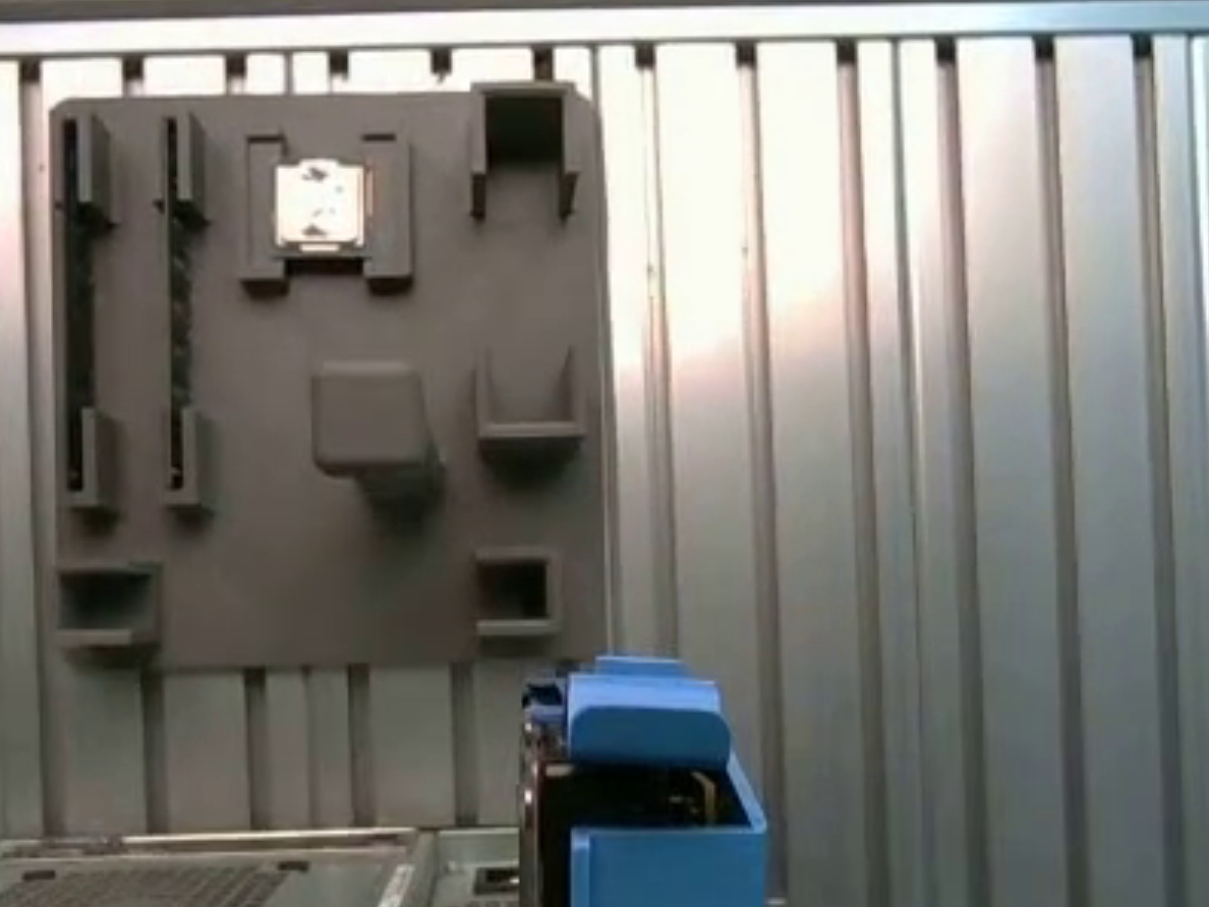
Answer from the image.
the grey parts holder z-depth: 0.456 m
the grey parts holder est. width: 0.201 m
